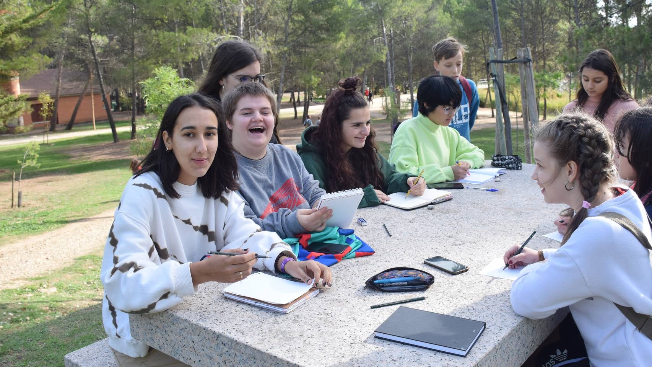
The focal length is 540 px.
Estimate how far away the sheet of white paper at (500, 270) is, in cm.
235.0
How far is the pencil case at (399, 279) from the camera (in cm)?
222.5
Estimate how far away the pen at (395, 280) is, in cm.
220.1
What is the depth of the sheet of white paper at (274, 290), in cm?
218.6
